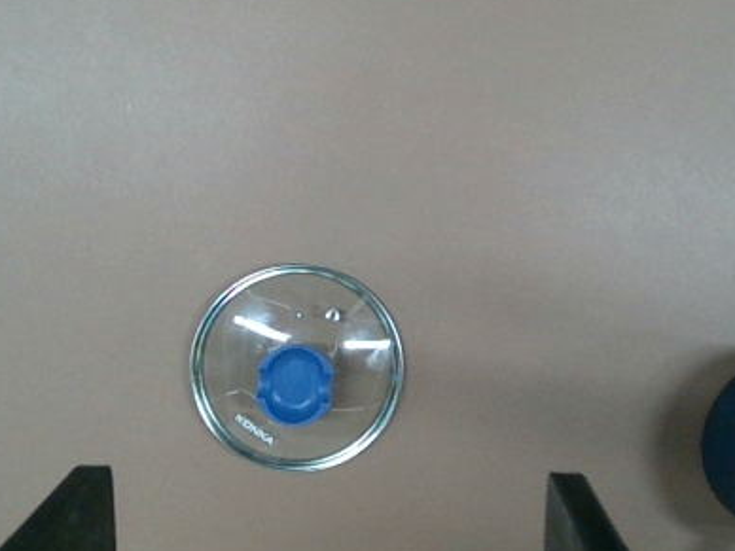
The distance from the camera to pixel (574, 266) is 61.5 centimetres.
Pixel (97, 254) and pixel (288, 470) are 23.5 centimetres apart.
A string stretched from pixel (550, 341) to pixel (607, 248) would measure 9.2 centimetres.
The real-world distance between pixel (74, 14) and pixel (574, 266) is approximately 45.1 centimetres.
